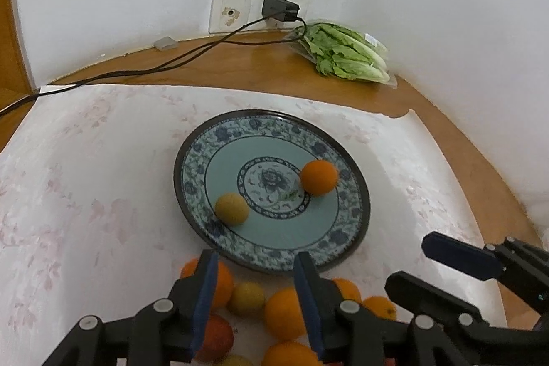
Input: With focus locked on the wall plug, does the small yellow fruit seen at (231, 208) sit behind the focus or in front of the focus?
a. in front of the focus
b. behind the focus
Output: a
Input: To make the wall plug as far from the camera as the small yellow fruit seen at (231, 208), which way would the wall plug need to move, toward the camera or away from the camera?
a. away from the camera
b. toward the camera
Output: b
